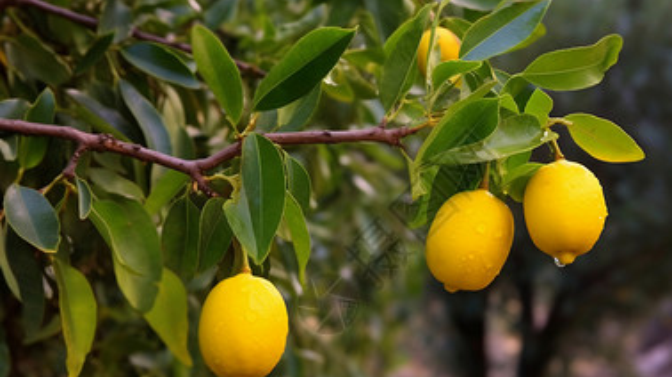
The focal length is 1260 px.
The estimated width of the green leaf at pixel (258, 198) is 0.039 m.
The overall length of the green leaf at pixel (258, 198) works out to 0.081 m.
